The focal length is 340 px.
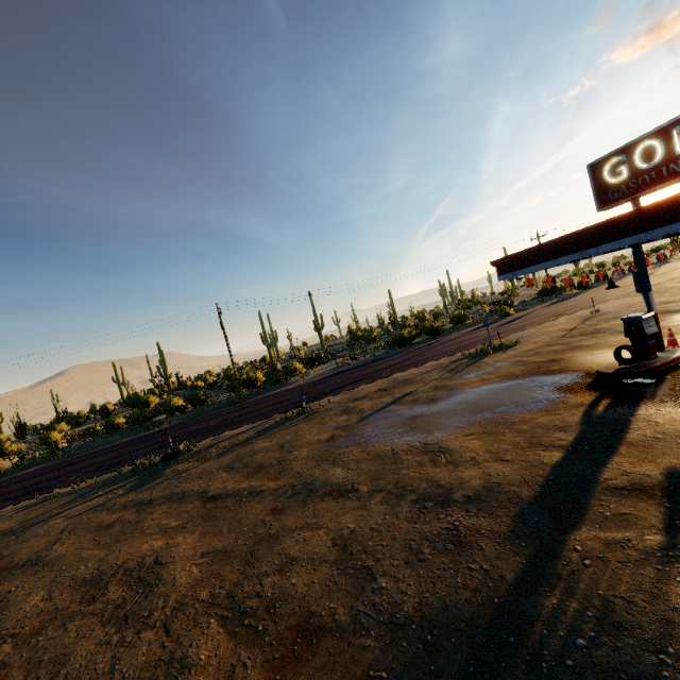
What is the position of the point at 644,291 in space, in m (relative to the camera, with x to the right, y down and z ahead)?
(10.50, -1.67, 11.73)

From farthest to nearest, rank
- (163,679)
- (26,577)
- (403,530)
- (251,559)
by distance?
(26,577), (251,559), (403,530), (163,679)

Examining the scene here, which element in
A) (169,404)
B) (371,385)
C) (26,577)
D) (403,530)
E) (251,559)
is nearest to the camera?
(403,530)

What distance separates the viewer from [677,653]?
330cm

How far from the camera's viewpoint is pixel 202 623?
541 cm

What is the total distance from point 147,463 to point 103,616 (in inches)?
410

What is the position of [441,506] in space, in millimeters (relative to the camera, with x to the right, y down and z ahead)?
(1990, 3261, 6668)

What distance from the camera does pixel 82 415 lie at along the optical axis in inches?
2112

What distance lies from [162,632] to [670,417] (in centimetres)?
1094

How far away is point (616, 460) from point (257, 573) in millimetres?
7147

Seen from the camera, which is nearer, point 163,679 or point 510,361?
point 163,679

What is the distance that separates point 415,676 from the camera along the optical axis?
3.80 metres

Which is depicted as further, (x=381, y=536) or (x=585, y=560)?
(x=381, y=536)

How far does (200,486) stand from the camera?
37.0ft

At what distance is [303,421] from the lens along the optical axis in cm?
1566

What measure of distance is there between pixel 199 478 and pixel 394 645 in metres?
9.73

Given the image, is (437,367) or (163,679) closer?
(163,679)

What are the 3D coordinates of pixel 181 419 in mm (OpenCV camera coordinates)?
(-12337, 6148, 26406)

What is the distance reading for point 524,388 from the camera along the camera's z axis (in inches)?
485

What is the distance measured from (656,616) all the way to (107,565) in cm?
1000

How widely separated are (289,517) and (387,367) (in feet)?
54.9

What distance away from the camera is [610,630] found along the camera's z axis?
12.1 feet

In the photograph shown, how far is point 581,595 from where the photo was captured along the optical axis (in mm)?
4152
